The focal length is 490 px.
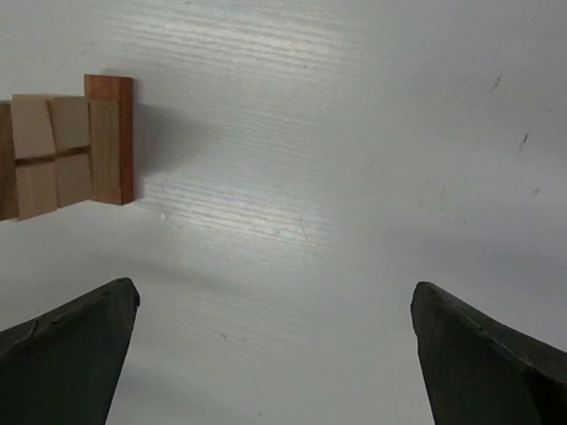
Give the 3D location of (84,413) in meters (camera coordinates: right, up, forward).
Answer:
(-0.047, -0.048, 0.113)

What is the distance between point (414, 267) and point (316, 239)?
6.6 centimetres

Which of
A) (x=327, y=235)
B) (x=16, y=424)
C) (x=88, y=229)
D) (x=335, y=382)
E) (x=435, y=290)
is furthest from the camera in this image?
(x=88, y=229)

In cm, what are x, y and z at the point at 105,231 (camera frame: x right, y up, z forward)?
(-13.8, -1.5, 37.8)

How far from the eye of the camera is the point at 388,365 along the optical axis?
1.078 feet

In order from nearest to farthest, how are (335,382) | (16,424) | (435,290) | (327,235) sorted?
(16,424), (435,290), (327,235), (335,382)

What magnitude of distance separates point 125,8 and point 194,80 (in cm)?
6.9

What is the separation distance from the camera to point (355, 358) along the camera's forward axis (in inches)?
13.19

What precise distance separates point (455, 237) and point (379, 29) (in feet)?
0.433

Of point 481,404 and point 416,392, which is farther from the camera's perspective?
point 416,392

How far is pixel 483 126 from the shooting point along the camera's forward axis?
0.277m

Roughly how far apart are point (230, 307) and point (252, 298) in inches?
0.79

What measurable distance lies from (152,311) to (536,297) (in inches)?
10.80

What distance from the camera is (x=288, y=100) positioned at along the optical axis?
0.310 meters

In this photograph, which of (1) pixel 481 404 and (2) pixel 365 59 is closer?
(1) pixel 481 404

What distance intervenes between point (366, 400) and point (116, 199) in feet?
0.754

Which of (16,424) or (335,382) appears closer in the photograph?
(16,424)

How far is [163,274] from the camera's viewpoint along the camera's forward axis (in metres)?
0.370

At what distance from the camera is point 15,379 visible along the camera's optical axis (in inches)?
3.36

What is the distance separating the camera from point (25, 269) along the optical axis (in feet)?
1.357

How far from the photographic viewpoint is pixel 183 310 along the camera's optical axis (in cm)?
37.2

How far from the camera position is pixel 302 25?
297 millimetres

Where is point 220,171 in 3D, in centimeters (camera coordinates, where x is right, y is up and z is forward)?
(-4.3, 2.8, 33.6)
